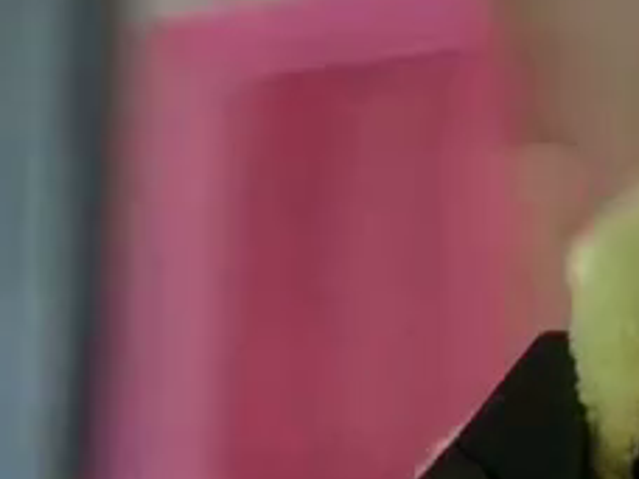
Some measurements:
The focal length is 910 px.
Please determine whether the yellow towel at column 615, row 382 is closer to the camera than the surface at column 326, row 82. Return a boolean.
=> true
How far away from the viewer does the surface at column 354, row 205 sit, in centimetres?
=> It's about 48 cm away.
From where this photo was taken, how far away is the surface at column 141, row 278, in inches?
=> 21 in from the camera.
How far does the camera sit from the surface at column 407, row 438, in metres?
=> Looks like 0.44 m.
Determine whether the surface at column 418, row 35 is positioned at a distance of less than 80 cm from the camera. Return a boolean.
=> true
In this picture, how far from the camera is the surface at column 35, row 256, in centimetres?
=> About 175 cm.
